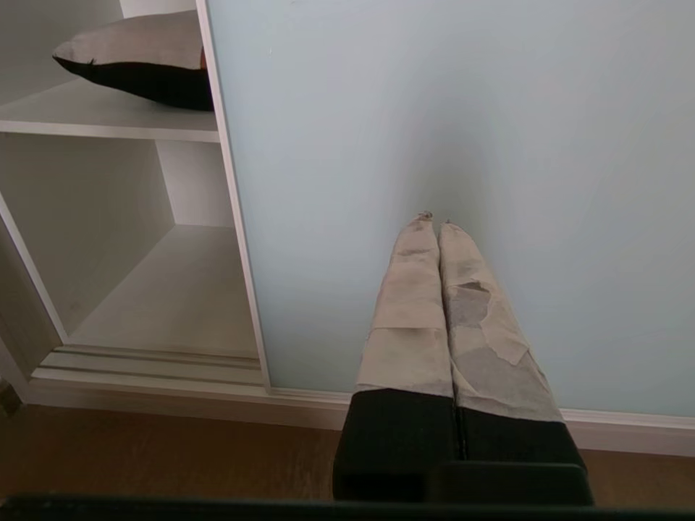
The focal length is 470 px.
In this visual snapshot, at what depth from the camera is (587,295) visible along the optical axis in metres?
0.624

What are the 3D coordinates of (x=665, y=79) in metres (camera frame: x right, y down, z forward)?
(0.342, -0.196, 0.470)

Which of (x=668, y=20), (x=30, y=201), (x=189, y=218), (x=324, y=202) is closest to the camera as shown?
(x=668, y=20)

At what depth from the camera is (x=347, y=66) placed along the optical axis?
528 millimetres

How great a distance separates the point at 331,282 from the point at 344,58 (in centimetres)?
30.9

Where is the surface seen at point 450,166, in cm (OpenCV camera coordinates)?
(12.9, -11.6, 56.9)

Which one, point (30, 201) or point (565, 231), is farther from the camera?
point (30, 201)

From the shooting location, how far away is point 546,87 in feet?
1.636

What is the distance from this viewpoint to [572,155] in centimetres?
53.1

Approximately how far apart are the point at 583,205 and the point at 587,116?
0.367ft

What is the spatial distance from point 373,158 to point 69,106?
0.544 metres

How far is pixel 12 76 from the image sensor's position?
0.798 m

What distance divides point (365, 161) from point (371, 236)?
106 millimetres

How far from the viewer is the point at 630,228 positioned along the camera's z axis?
562mm

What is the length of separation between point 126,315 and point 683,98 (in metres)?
1.031

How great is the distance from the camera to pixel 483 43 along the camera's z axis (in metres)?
0.489

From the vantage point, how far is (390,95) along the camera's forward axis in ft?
1.758

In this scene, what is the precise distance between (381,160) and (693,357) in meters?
0.542

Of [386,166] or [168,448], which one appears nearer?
[386,166]

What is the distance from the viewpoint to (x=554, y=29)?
46.8cm

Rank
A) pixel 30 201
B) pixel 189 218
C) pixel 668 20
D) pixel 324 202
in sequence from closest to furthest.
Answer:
pixel 668 20
pixel 324 202
pixel 30 201
pixel 189 218

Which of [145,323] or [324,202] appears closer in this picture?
[324,202]

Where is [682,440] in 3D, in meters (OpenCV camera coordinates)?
(0.545, 0.294, 0.705)
